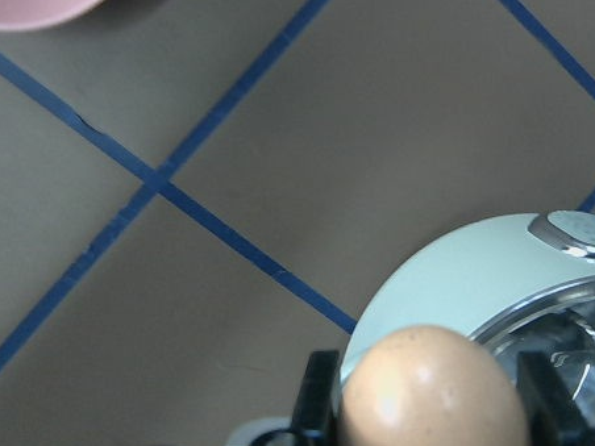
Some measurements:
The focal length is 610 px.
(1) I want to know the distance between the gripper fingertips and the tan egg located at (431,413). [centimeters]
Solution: That's about 2.9 cm.
